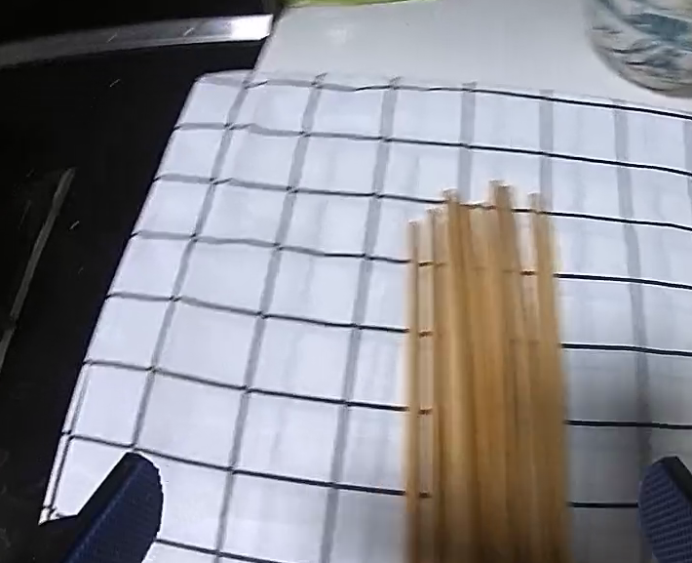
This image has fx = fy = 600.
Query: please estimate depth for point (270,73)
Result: Around 36.8 cm.
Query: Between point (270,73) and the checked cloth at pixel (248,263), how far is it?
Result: Around 13.9 cm.
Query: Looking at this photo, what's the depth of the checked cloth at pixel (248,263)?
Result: Around 30.7 cm.
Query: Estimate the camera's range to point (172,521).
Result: Around 24.7 cm.
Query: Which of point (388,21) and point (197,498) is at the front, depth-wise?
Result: Point (197,498).
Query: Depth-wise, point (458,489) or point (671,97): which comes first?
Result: Point (458,489).
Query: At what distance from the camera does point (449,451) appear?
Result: Around 25.4 cm.
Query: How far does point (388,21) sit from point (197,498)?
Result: Around 34.0 cm.
